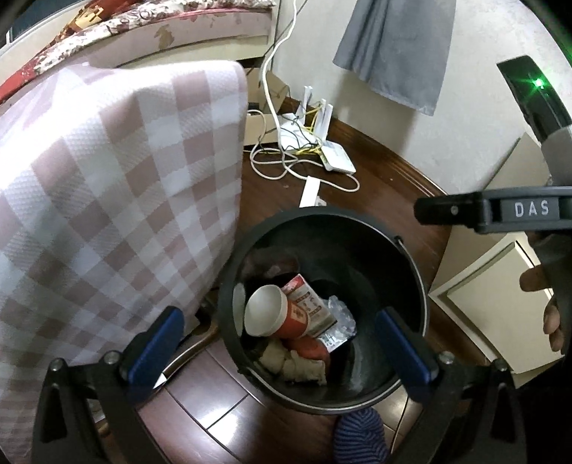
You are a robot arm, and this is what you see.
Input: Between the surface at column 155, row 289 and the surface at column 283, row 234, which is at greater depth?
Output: the surface at column 283, row 234
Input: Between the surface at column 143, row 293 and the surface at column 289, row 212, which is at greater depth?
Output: the surface at column 289, row 212
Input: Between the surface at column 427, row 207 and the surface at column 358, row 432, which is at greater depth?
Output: the surface at column 358, row 432
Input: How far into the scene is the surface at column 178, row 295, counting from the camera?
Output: 16.2 cm
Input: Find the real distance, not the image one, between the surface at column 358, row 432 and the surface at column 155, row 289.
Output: 40.0 cm
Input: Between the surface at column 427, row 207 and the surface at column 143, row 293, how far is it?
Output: 18.6 cm
